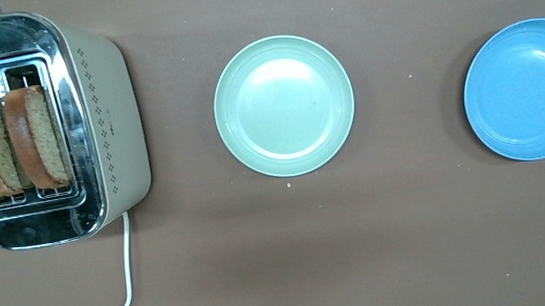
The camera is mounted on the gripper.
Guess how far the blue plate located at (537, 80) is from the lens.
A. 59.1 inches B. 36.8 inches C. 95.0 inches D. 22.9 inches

D

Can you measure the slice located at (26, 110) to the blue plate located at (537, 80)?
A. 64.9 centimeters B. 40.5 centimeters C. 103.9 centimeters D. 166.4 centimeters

A

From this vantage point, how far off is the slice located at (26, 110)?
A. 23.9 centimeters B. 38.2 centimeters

B

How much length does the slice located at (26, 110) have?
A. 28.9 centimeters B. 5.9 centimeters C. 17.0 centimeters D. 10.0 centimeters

D

